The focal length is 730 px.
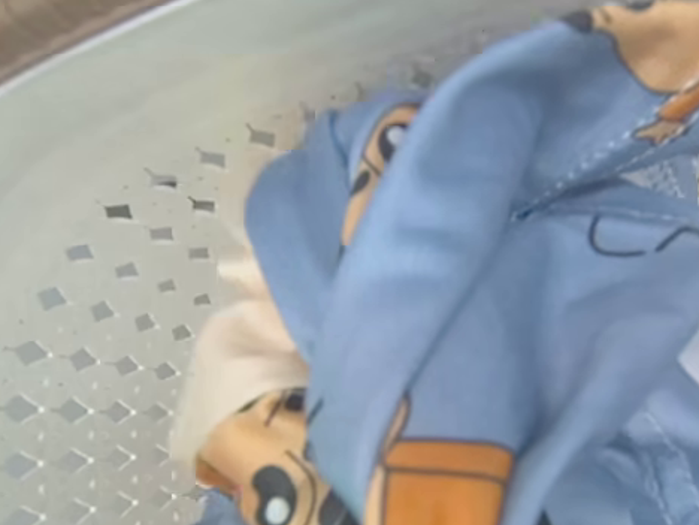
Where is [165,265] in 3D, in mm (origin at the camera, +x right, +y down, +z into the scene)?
(-48, 2, 202)

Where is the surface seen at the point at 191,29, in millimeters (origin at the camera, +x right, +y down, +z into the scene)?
(-28, -42, 144)

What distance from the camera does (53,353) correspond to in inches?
7.40

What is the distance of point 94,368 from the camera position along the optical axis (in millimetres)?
197

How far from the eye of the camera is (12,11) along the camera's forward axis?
13.6 centimetres

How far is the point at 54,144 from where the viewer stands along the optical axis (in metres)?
0.16

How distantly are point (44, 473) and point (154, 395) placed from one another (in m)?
0.04

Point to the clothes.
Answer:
(526, 259)

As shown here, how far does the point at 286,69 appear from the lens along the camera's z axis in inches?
6.28

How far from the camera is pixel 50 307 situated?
0.605 feet

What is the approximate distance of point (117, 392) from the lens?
204mm

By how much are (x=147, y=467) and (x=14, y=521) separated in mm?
40

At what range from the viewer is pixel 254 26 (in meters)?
0.15
